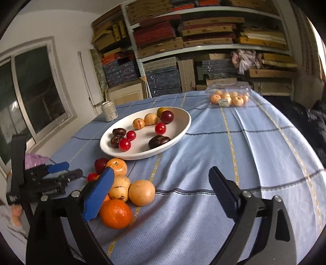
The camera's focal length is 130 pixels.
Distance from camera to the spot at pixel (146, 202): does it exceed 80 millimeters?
yes
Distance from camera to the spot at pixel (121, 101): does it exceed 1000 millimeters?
yes
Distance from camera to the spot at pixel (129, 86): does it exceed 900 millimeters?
yes
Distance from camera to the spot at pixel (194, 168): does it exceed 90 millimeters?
yes
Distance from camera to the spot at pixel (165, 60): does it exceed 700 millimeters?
yes
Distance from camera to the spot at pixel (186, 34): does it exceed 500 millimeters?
yes
